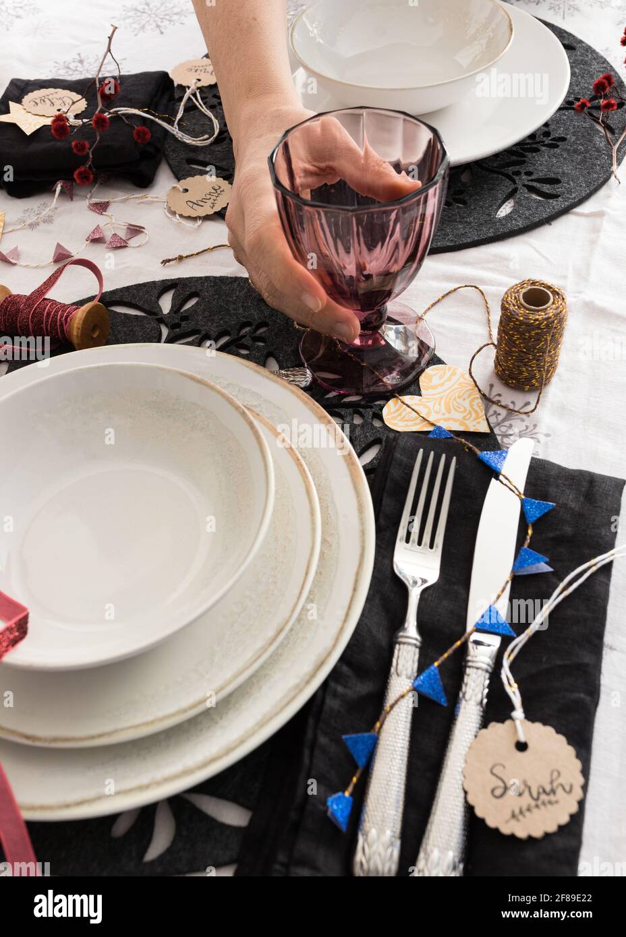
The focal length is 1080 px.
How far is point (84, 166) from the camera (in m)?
0.732
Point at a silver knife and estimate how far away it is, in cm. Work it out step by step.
Location: (478, 665)
Edges: (437, 874), (519, 439)
Apparent size = √((519 − 437)² + (874 − 439)²) = 443 px
Real size ≈ 18.5 cm
Depth = focal length × real size ÷ apparent size = 1080 × 18.5 ÷ 443 = 45.1 cm
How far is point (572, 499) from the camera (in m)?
0.505
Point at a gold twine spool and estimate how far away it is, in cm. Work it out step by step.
Location: (529, 334)
Edges: (521, 389), (539, 280)
Apparent size = √((539 − 521)² + (389 − 280)²) = 110 px
Real size ≈ 5.6 cm
Depth = focal length × real size ÷ apparent size = 1080 × 5.6 ÷ 110 = 55.0 cm
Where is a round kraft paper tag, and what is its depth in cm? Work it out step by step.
Location: (523, 780)
Edges: (469, 747), (575, 811)
Apparent size = √((575 − 469)² + (811 − 747)²) = 124 px
Real size ≈ 4.9 cm
Depth = focal length × real size ÷ apparent size = 1080 × 4.9 ÷ 124 = 42.7 cm
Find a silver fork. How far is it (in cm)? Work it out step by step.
Location: (401, 679)
Edges: (375, 873), (431, 454)
Apparent size = √((431 − 375)² + (873 − 454)²) = 423 px
Real size ≈ 17.0 cm
Depth = focal length × real size ÷ apparent size = 1080 × 17.0 ÷ 423 = 43.4 cm
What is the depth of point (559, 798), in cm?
41.8
